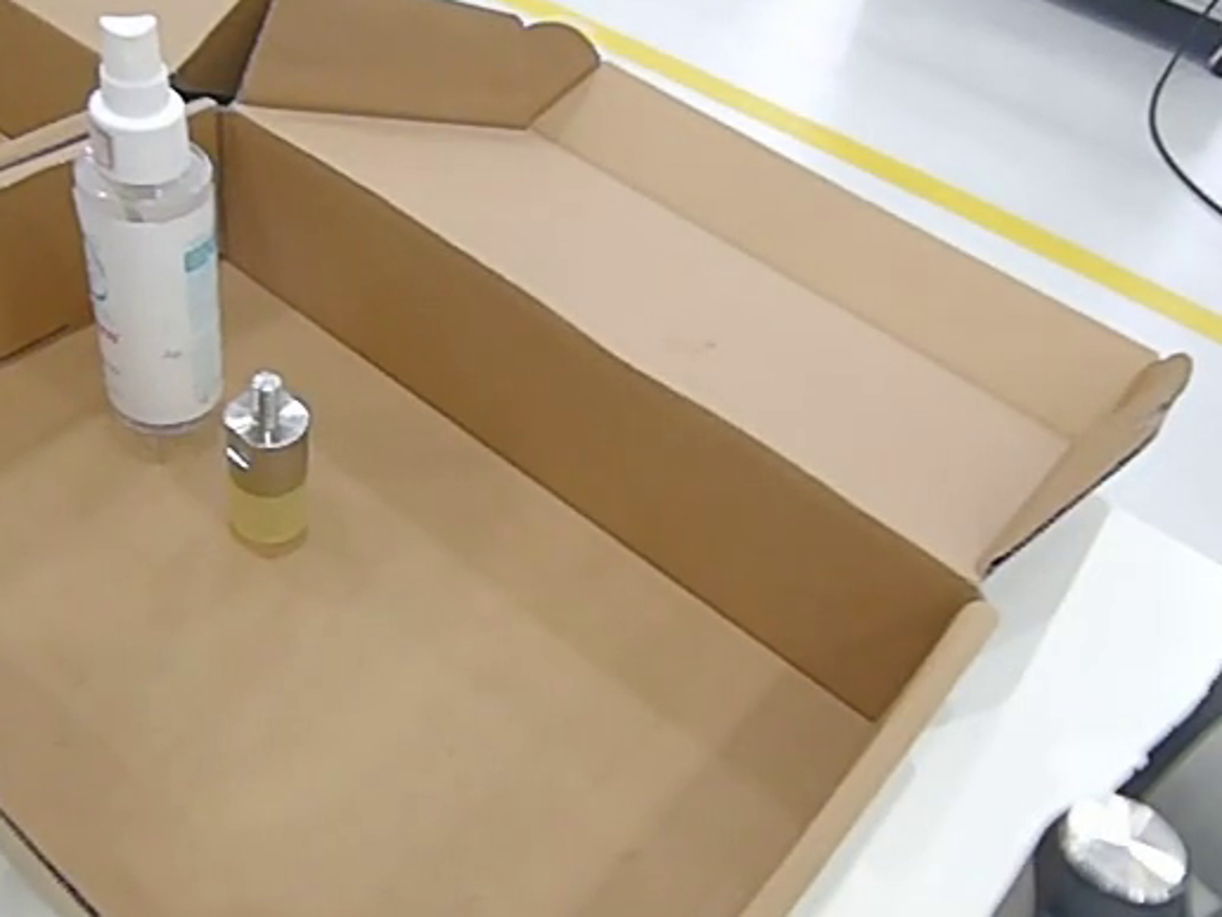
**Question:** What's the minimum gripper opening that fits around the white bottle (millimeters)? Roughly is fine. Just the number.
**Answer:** 39

